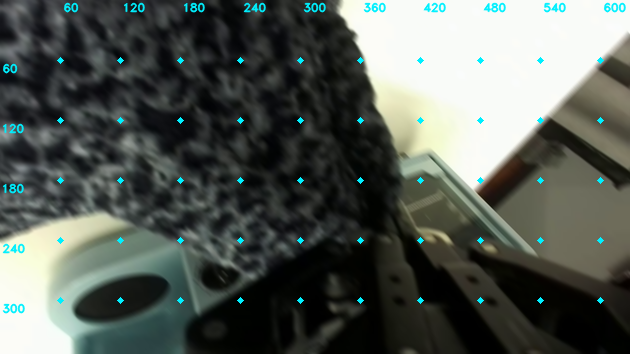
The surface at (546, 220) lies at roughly 251.2 cm from the camera.
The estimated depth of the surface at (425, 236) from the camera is 12.9 cm.
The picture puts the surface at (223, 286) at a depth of 31.0 cm.
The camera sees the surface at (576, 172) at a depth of 230.6 cm.
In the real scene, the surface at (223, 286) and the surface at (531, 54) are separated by 45.5 cm, point to point.
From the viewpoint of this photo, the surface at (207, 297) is 30.4 cm away.
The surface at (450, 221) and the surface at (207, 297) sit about 25.4 cm from each other.
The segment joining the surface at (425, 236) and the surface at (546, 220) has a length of 286.2 cm.
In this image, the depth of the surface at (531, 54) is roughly 45.6 cm.
